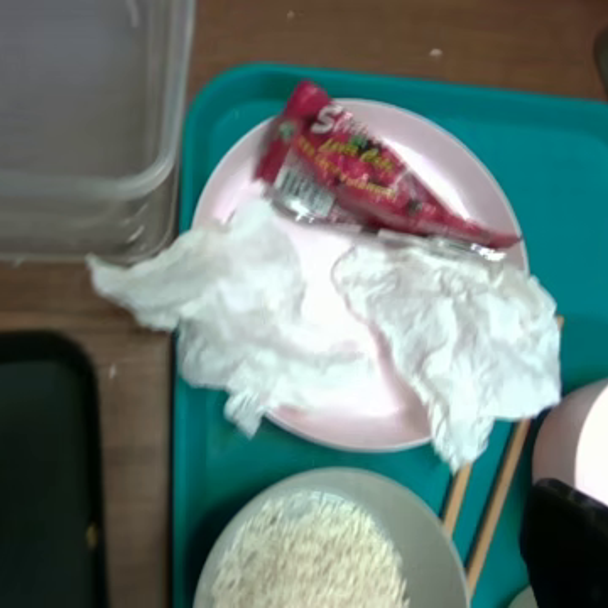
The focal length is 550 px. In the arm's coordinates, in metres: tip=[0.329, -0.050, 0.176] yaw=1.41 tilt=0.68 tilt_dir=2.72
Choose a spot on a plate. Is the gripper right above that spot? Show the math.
Plate: pixel (367, 419)
Where the gripper would land: (183, 447)
Offset right in the picture ≈ 0.093 m
Offset up in the picture ≈ 0.013 m
Picture right, in the arm's axes = (cos(yaw), sin(yaw)) = (cos(1.41), sin(1.41)) = (0.160, 0.987)
Picture up, in the arm's axes = (-sin(yaw), cos(yaw)) = (-0.987, 0.160)
Move = offset right * picture right + offset up * picture up = 0.093 * (0.160, 0.987) + 0.013 * (-0.987, 0.160) = (0.002, 0.094) m
Goal = tip + move = (0.329, -0.050) + (0.002, 0.094) = (0.331, 0.044) m
Distance to move = sqrt(0.002^2 + 0.094^2) = 0.094 m
Lined up (within 0.02 m)? 0.094 >= 0.02, so no
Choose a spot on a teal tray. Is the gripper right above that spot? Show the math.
Teal tray: pixel (570, 157)
Where the gripper would land: (183, 447)
Offset right in the picture ≈ 0.238 m
Offset up in the picture ≈ 0.177 m
Picture right, in the arm's axes = (cos(yaw), sin(yaw)) = (cos(1.41), sin(1.41)) = (0.160, 0.987)
Picture up, in the arm's axes = (-sin(yaw), cos(yaw)) = (-0.987, 0.160)
Move = offset right * picture right + offset up * picture up = 0.238 * (0.160, 0.987) + 0.177 * (-0.987, 0.160) = (-0.137, 0.263) m
Goal = tip + move = (0.329, -0.050) + (-0.137, 0.263) = (0.192, 0.213) m
Distance to move = sqrt((-0.137)^2 + 0.263^2) = 0.297 m
Lined up (within 0.02 m)? 0.297 >= 0.02, so no
